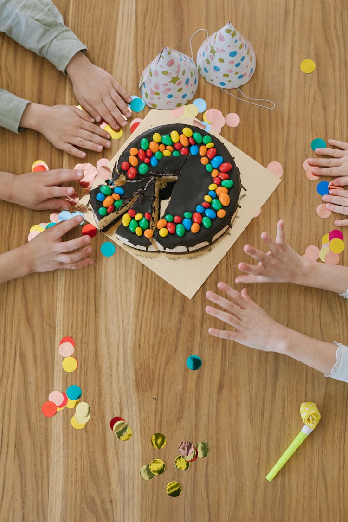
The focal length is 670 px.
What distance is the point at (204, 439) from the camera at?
Approximately 111.4 cm.
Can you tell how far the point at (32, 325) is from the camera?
Approximately 115.7 cm.
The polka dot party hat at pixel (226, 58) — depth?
Approximately 115.5 cm.
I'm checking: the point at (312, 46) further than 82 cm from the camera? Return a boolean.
True
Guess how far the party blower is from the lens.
Approximately 109.7 cm.
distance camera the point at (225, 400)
Approximately 112.2 cm.
